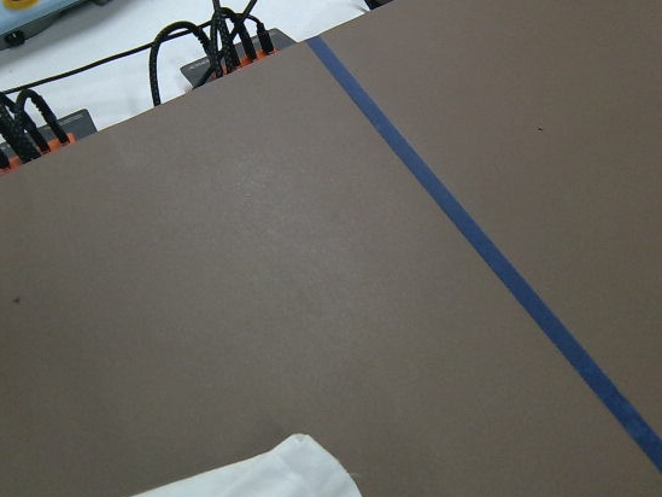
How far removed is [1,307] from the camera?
27.4cm

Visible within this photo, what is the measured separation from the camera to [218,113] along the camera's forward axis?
332mm

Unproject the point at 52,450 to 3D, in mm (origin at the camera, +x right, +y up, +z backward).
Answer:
(-120, -87, -241)

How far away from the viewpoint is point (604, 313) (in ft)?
0.875

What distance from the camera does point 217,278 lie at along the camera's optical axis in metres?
0.280

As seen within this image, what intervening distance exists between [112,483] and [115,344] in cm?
6.2

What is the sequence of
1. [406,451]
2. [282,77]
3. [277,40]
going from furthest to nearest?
1. [277,40]
2. [282,77]
3. [406,451]

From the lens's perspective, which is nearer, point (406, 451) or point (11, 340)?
point (406, 451)

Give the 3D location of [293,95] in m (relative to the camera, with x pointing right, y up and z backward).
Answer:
(-0.023, 0.092, -0.337)

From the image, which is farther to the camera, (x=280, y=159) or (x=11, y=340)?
(x=280, y=159)

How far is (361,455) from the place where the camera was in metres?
0.238

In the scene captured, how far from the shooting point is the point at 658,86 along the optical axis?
33.6 cm

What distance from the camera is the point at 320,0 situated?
0.524 metres

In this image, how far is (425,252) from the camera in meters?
0.284

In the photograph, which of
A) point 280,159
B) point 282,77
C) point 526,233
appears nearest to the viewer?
point 526,233

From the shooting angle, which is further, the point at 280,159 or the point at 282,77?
the point at 282,77

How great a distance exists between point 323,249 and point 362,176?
5.0cm

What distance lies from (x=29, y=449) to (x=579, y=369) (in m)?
0.246

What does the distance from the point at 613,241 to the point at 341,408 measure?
6.41 inches

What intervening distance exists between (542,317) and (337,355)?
10.0cm

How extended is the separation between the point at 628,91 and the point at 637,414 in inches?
7.70

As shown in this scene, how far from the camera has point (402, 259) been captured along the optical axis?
0.927ft

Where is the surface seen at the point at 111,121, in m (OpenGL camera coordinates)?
(-0.179, 0.104, -0.454)
